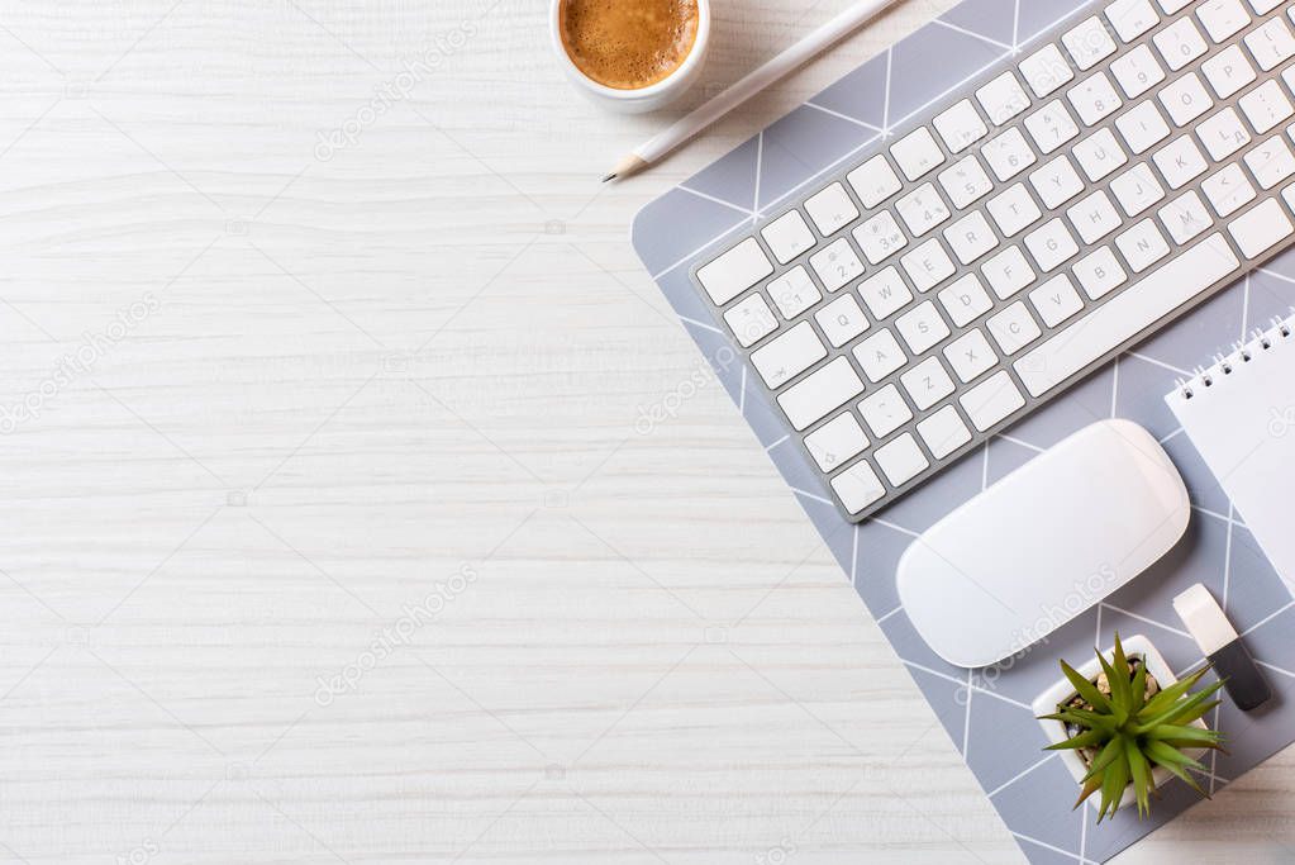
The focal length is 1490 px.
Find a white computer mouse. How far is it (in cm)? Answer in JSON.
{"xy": [1044, 543], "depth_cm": 54.3}
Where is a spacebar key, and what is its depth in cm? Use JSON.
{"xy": [1127, 314], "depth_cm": 55.3}
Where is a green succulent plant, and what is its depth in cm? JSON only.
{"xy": [1134, 730], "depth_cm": 52.8}
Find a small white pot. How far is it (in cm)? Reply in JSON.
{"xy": [1090, 674], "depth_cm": 55.3}
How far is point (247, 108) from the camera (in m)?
0.571
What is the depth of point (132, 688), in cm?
57.3
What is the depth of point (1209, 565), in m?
0.560
